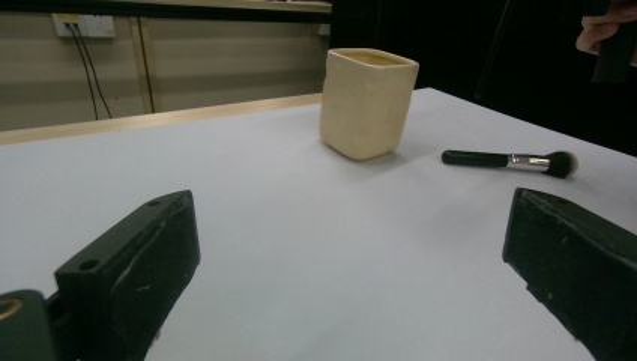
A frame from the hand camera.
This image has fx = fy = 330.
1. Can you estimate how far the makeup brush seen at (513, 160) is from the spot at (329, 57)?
Approximately 25.1 cm.
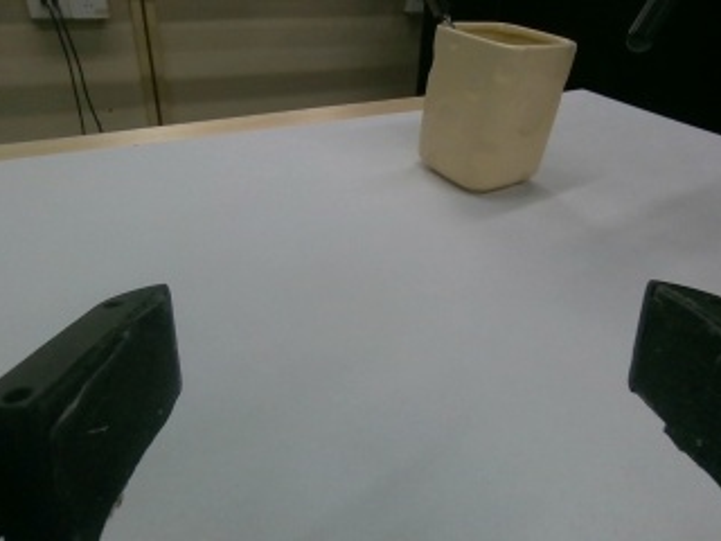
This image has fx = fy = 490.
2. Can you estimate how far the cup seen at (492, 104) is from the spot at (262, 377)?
Approximately 24.3 cm.
